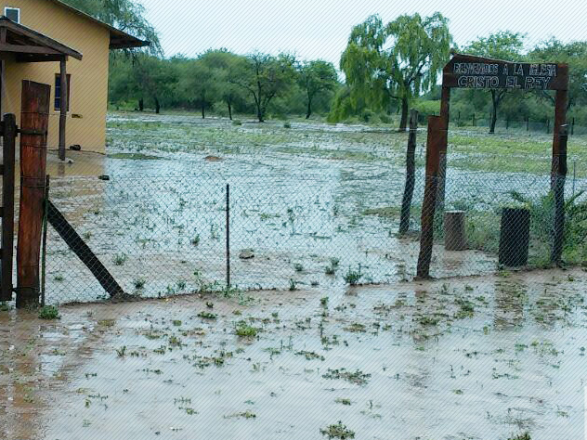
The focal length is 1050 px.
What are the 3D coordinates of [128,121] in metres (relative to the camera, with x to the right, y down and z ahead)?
(-11.46, -6.89, 72.23)

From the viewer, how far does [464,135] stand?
65.7 meters

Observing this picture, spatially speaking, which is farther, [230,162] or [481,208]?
[230,162]

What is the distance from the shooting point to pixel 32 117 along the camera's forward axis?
945cm

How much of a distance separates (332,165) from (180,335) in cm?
2561

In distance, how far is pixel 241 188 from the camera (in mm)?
23224

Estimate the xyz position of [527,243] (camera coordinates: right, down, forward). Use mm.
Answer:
(3007, 307, 13863)

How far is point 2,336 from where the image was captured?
8582 mm

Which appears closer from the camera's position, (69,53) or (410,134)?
(410,134)

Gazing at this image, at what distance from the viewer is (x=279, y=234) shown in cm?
1589

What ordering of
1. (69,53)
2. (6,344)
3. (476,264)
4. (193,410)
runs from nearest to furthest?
(193,410)
(6,344)
(476,264)
(69,53)

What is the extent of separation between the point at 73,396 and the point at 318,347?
2.45 m

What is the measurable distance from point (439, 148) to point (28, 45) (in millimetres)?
19859

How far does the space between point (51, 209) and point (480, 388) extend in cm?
425

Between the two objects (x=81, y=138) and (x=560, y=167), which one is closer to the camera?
(x=560, y=167)

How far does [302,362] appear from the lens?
326 inches

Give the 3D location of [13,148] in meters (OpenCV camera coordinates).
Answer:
(-2.57, -0.66, 9.45)

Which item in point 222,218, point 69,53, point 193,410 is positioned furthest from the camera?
point 69,53

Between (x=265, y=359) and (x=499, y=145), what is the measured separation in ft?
145

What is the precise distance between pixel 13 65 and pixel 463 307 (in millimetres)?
26096

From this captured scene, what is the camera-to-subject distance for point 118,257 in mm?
12804

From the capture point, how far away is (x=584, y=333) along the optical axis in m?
9.93

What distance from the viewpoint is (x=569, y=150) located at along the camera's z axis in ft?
154
